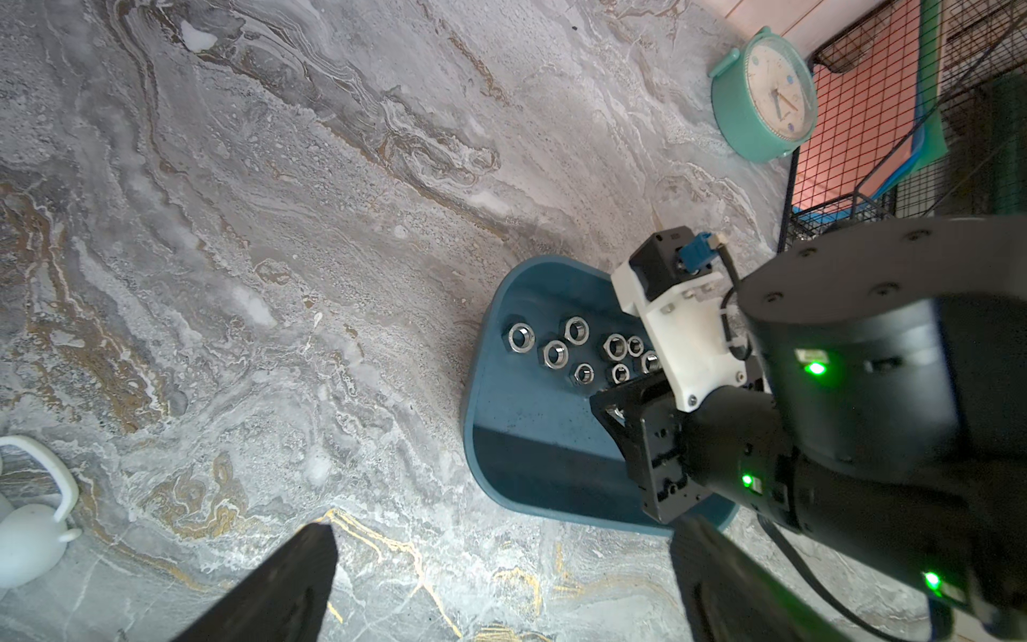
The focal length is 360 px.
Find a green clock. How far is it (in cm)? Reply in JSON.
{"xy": [765, 92], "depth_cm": 39.9}
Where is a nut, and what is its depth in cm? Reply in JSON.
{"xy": [615, 346], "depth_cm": 33.6}
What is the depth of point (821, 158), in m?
0.432
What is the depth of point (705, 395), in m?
0.204
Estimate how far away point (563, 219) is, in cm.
33.2
